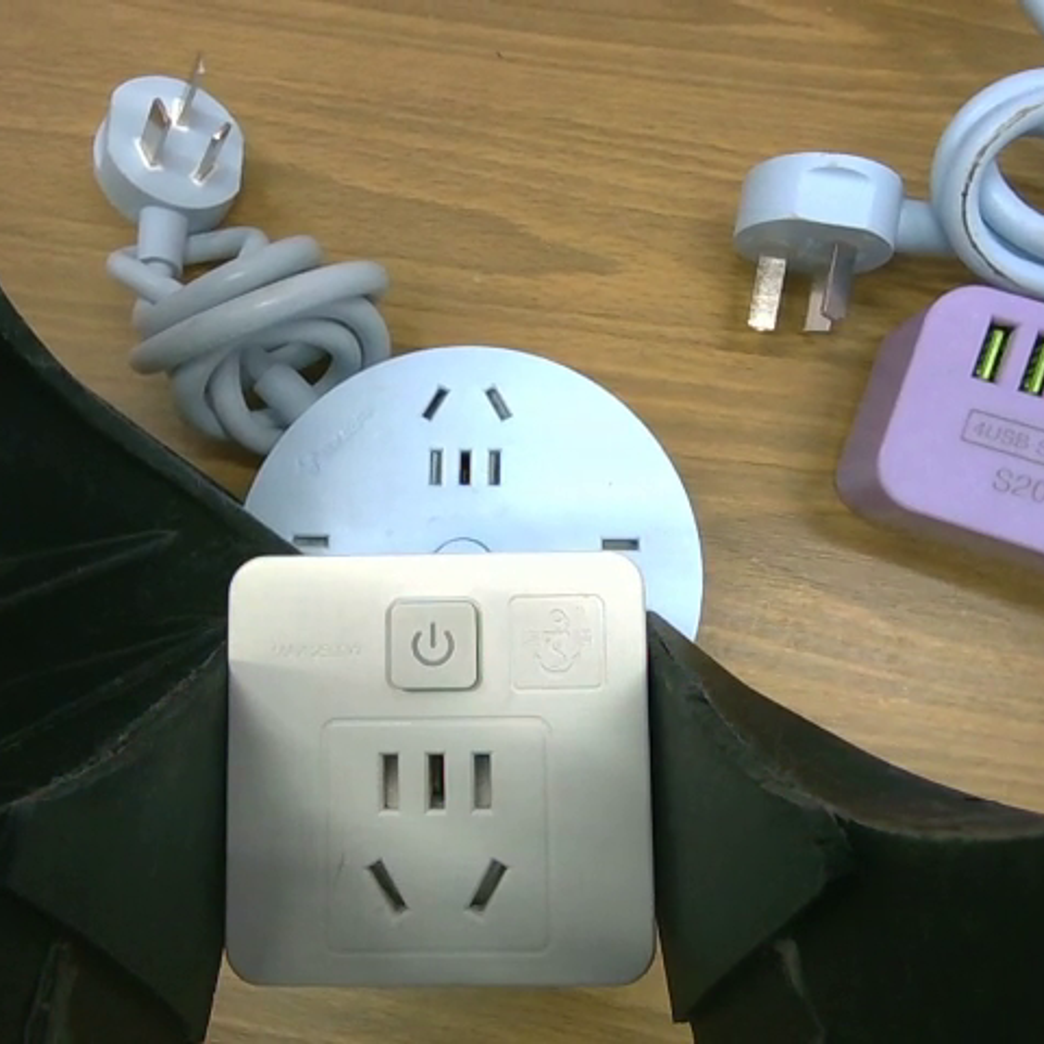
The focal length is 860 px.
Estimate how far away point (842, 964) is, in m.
0.06
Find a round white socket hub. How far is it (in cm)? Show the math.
Pixel: (455, 451)
Edge pixels: (294, 426), (691, 513)
Apparent span = sqrt((691 - 294)^2 + (513 - 426)^2) = 406 px
Real span: about 8.7 cm
Distance = focal length * real span / apparent span = 860 * 8.7 / 406 = 18.4 cm
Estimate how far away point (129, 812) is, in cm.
9.2
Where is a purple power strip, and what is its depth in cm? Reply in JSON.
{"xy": [1010, 429], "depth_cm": 17.4}
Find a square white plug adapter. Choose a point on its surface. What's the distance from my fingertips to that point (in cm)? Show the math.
Where the fingertips would meet: pixel (445, 639), depth: about 14.9 cm
Square white plug adapter: pixel (440, 814), depth: about 11.7 cm
Forward = object depth - fingertip depth = 11.7 - 14.9 = -3.2 cm
Right of the fingertips: about 0.0 cm
Down from the fingertips: about 2.0 cm
Distance = sqrt(forward^2 + right^2 + down^2) = sqrt((-3.2)^2 + 0.0^2 + 2.0^2) = 3.8 cm
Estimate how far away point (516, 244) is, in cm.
22.4
